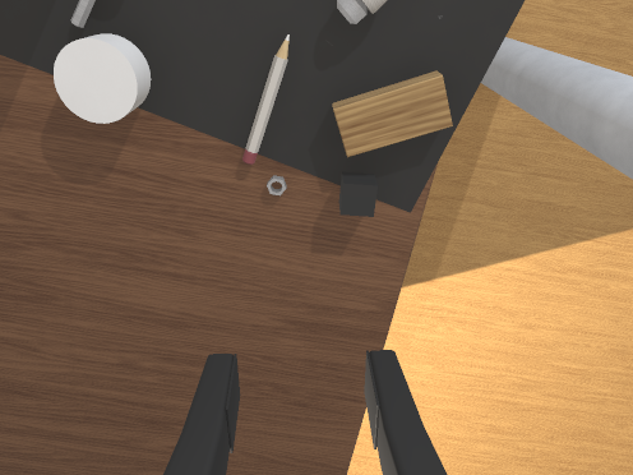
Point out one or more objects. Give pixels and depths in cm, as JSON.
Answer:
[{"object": "pencil", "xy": [267, 102], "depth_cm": 35.3}, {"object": "nut", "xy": [276, 190], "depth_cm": 38.9}, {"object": "cap", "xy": [101, 77], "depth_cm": 32.4}, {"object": "block", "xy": [357, 194], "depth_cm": 36.8}]

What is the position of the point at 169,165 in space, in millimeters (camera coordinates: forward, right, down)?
(383, -111, -54)

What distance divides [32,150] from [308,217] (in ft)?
0.697

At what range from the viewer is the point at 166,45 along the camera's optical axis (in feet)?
1.129

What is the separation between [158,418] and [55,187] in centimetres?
24.4

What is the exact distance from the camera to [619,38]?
983 mm

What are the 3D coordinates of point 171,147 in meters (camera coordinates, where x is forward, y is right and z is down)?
(0.377, -0.107, -0.067)

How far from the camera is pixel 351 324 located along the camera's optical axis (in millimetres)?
450

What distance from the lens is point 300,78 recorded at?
0.355 meters

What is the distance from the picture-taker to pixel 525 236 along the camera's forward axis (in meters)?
1.174

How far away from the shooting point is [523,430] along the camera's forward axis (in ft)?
4.742

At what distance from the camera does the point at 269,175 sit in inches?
15.25

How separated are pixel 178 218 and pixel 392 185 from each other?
169 millimetres

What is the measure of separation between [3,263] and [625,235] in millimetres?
1213

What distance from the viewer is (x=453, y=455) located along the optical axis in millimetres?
1489
